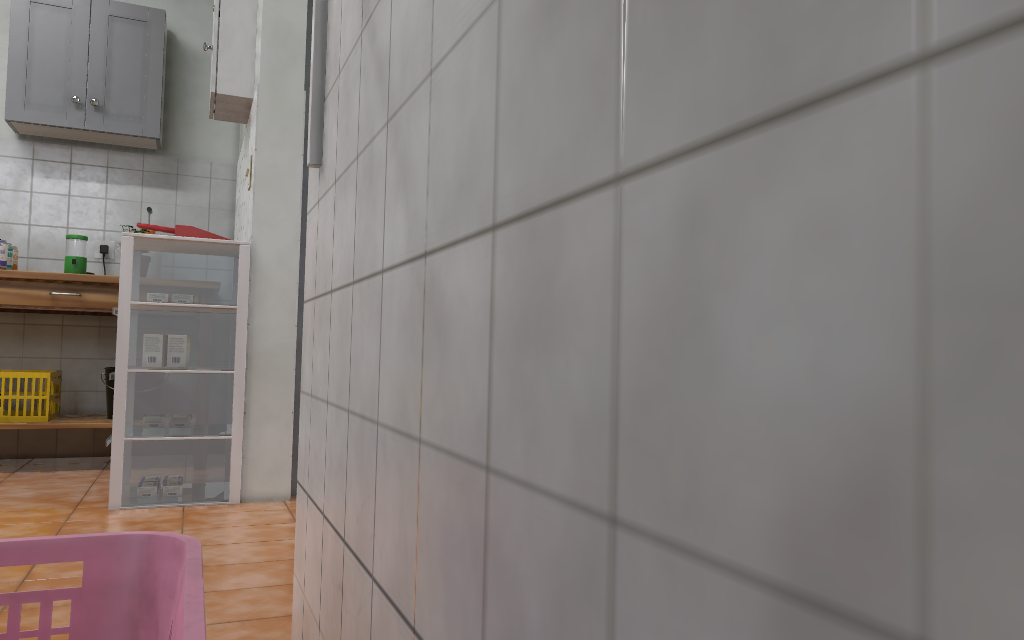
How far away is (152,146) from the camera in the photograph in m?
3.581

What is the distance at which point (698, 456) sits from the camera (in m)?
0.275

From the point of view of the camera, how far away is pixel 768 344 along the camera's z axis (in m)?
0.244

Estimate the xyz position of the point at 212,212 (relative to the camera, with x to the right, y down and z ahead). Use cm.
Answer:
(-147.2, -52.8, 372.1)

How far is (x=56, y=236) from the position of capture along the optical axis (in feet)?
11.348

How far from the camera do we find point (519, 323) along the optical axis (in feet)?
1.412

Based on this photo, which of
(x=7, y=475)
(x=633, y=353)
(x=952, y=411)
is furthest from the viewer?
(x=7, y=475)

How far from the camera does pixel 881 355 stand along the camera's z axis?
204 millimetres

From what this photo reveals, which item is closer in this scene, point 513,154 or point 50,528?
point 513,154

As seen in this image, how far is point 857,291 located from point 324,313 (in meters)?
0.933

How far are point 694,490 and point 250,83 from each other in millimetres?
2943

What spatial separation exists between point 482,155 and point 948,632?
386 millimetres

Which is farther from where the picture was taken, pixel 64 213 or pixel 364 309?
pixel 64 213

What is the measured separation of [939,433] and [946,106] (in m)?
0.081

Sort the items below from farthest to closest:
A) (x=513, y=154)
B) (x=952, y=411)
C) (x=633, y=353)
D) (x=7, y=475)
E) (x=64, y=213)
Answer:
(x=64, y=213), (x=7, y=475), (x=513, y=154), (x=633, y=353), (x=952, y=411)

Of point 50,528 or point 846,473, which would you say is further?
point 50,528

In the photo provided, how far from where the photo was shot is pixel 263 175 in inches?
102.47

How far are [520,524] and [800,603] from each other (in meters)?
0.210

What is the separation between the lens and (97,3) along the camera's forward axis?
336.2 centimetres

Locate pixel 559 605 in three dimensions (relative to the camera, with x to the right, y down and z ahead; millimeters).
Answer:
(23, 140, 371)

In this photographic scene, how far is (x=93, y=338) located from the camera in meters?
3.504

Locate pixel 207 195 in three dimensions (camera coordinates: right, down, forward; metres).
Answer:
(-1.494, -0.611, 3.715)

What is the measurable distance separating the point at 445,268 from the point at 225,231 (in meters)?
3.484
